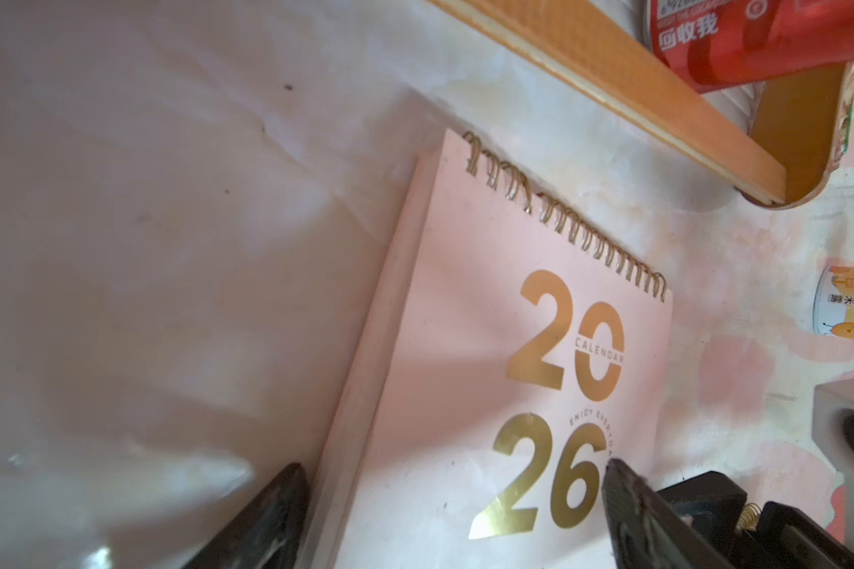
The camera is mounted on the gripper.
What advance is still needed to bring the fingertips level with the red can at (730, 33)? Roughly 8.6 centimeters
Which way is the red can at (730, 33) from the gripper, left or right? Right
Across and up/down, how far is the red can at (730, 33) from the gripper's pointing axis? Right: 10.1 centimeters, then up: 10.8 centimeters
